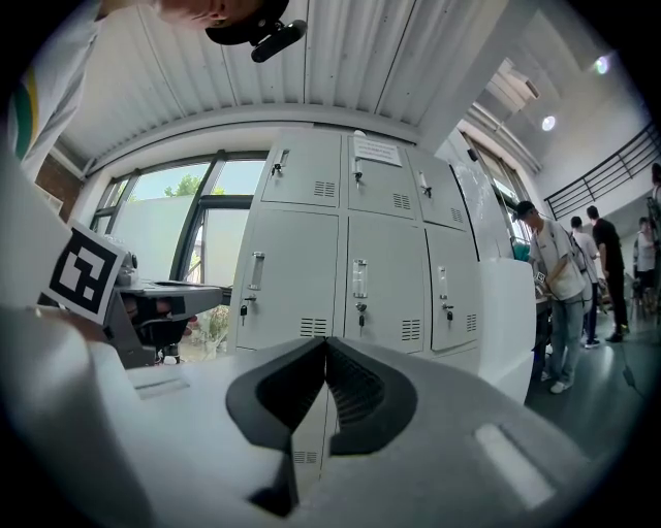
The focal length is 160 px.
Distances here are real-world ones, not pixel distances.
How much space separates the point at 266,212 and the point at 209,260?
42.35 inches

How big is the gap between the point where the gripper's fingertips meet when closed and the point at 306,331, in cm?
31.2

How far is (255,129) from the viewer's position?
113.1cm

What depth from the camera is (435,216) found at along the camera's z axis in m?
0.525

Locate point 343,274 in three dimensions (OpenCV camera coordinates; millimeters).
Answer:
(41, 42, 431)

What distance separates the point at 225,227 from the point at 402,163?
1376 millimetres

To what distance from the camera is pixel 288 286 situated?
408mm

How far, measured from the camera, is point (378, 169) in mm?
552

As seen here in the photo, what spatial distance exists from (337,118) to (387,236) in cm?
141.5

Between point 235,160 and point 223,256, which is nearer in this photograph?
point 223,256

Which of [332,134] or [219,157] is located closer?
[332,134]

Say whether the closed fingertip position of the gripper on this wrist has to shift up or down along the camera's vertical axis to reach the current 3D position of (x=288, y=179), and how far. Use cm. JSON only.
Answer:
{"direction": "up", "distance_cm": 32.9}

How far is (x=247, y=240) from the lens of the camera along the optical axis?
426 mm

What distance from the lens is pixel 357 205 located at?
494mm

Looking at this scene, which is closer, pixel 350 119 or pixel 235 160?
pixel 350 119

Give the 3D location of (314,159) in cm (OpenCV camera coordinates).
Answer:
(-5.3, -38.3, 53.1)

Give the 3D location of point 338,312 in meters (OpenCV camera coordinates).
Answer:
(0.026, 0.142, 0.403)

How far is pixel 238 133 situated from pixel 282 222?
1.512 m

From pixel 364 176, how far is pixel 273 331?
0.590m

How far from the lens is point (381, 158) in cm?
56.9

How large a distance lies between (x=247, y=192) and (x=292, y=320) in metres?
1.362

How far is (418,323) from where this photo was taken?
41.5 cm

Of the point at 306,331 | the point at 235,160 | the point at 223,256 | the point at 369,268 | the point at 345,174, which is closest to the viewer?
the point at 306,331

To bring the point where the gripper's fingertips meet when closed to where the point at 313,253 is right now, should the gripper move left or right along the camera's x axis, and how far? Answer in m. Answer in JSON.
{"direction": "left", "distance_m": 0.036}

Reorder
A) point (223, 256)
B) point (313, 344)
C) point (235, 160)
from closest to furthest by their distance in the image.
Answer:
point (313, 344), point (223, 256), point (235, 160)

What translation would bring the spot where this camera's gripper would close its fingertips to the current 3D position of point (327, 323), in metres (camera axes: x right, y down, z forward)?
(0.005, 0.115, 0.287)

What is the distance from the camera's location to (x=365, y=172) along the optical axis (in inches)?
21.18
